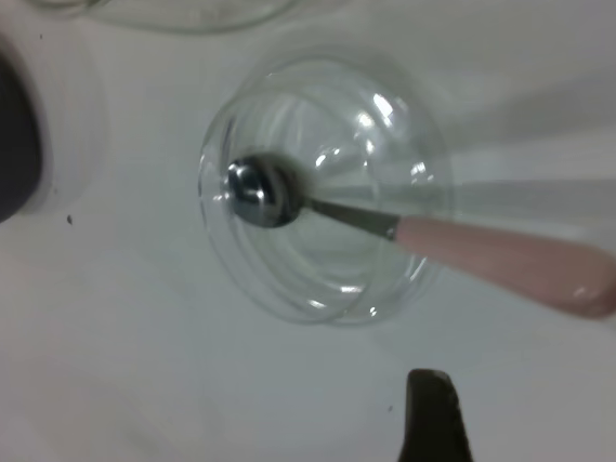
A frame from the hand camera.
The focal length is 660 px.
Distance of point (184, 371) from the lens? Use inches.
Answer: 11.9
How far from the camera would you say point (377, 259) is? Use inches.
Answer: 8.5
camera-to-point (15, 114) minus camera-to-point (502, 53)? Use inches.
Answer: 5.2
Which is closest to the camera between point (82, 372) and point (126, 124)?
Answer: point (126, 124)
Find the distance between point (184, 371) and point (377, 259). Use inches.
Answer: 5.1
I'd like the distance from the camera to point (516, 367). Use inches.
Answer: 7.6
